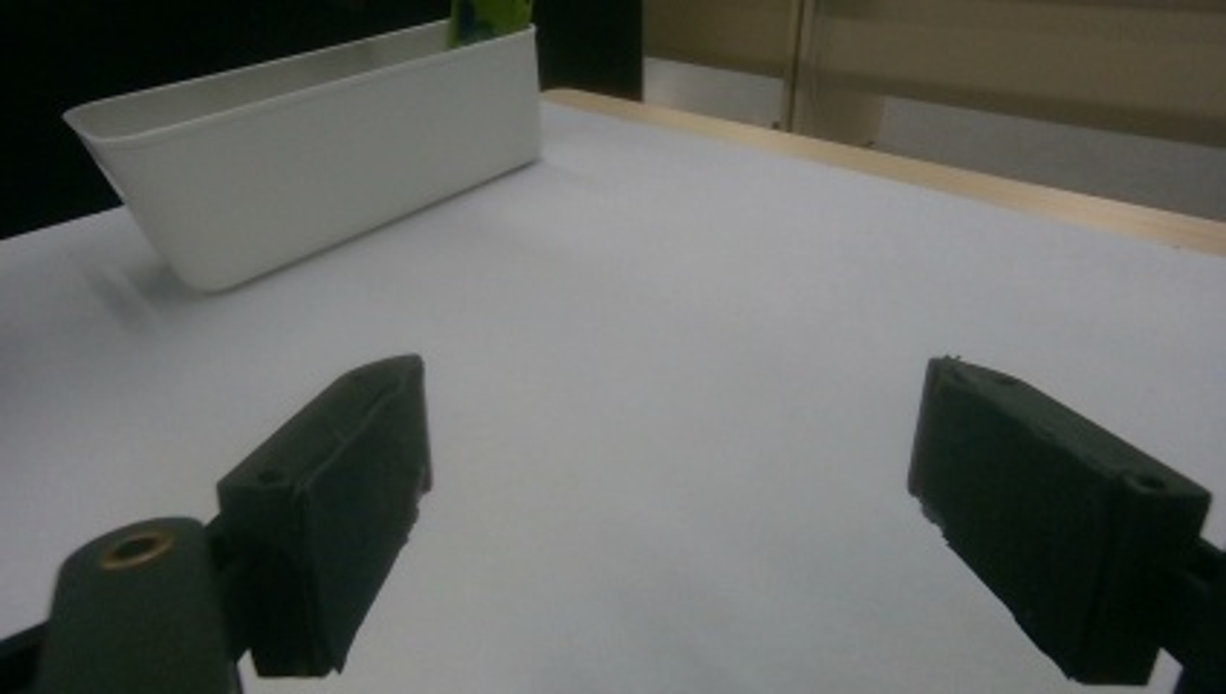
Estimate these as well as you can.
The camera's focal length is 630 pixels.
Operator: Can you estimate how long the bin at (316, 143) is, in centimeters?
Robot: 26.0
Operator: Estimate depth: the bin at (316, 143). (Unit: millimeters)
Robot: 361
